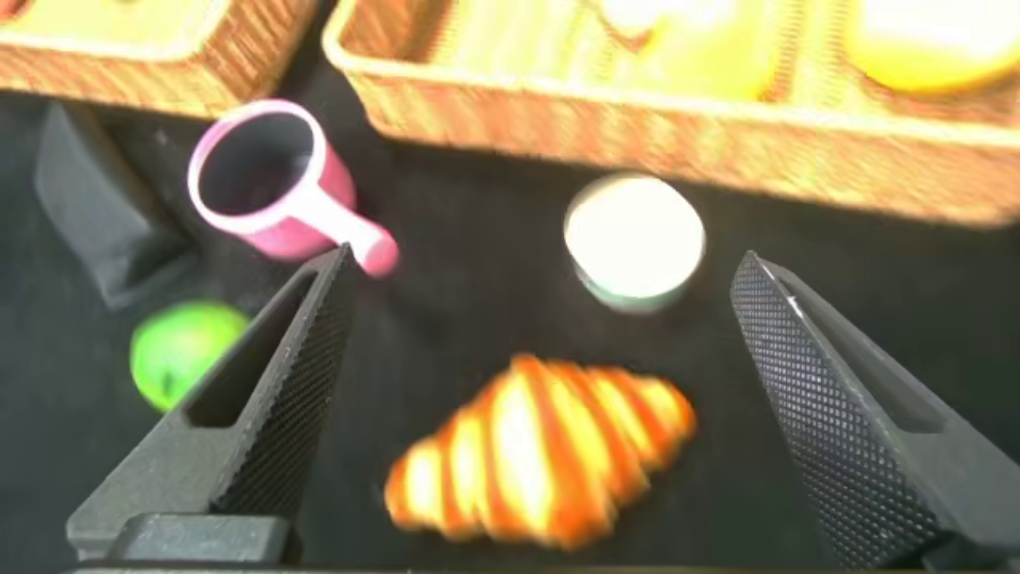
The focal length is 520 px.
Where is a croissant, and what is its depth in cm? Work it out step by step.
Position in the image: (539, 456)
Edges: (528, 538), (552, 363)
Apparent span = sqrt((552 - 528)**2 + (538 - 363)**2) = 177 px
Real span ~ 8.2 cm
Distance from the camera = focal length * real span / apparent span = 520 * 8.2 / 177 = 24.1 cm
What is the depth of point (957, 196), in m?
0.258
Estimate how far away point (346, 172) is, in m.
0.347
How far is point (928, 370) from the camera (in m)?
0.253
